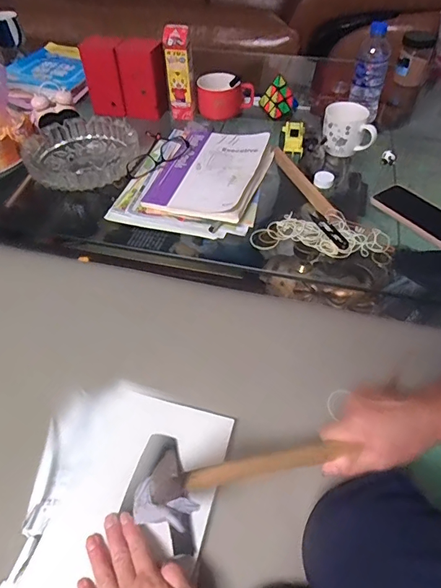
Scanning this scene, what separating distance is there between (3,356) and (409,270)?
663 mm

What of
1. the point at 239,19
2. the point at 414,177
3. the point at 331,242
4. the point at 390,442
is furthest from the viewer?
the point at 239,19

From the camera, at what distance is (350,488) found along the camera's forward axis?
1.401ft

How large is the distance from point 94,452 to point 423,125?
5.617 ft

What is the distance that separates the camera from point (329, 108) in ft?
2.692

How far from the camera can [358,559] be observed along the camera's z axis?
38.1 centimetres

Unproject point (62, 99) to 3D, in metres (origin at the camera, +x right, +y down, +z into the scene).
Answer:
(-0.321, -0.395, 0.859)

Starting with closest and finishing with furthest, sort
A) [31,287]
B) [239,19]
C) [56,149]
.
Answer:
1. [31,287]
2. [56,149]
3. [239,19]

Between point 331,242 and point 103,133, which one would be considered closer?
point 331,242

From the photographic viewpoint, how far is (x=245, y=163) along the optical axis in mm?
764

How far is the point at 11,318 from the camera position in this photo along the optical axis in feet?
2.430

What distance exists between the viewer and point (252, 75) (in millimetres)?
1855

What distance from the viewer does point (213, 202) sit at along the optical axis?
0.704 meters

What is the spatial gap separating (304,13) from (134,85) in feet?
3.726

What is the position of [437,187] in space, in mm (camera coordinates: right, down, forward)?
(733, -358, 1424)

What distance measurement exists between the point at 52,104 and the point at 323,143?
55.0cm

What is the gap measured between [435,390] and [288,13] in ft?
7.021

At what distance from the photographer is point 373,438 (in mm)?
391

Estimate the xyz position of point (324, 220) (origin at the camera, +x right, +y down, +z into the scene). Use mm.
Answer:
(175, -124, 712)

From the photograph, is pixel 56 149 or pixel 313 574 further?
pixel 56 149

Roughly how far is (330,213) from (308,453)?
0.426 meters

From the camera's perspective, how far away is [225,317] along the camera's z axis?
25.96 inches

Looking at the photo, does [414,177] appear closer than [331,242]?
No
